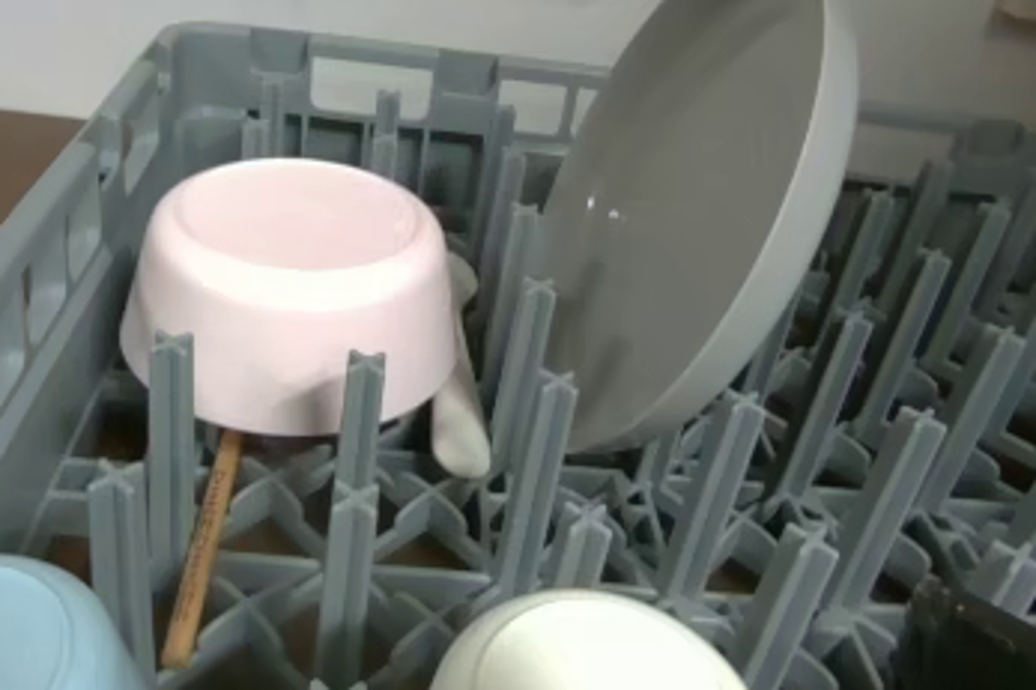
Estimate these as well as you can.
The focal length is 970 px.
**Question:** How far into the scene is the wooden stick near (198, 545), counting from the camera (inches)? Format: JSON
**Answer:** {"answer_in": 11.4}

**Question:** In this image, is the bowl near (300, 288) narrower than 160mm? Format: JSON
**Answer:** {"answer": true}

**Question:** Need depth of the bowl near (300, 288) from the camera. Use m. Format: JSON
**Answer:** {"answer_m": 0.301}

